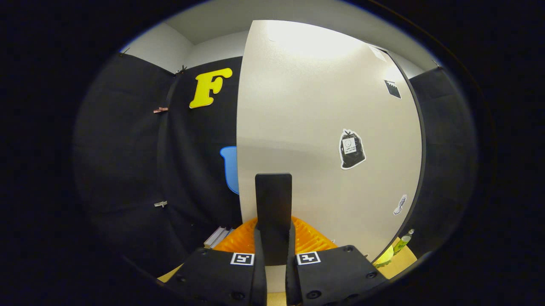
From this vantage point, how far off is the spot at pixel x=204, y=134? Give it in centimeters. 72.1 centimeters
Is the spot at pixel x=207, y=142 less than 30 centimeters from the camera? nope
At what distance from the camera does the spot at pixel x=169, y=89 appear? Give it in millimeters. 683 millimeters
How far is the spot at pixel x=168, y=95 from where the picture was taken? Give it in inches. 26.9 inches
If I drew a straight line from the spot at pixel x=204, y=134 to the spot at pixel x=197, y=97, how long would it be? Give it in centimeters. 30.3 centimeters
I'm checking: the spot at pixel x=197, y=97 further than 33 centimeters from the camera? yep
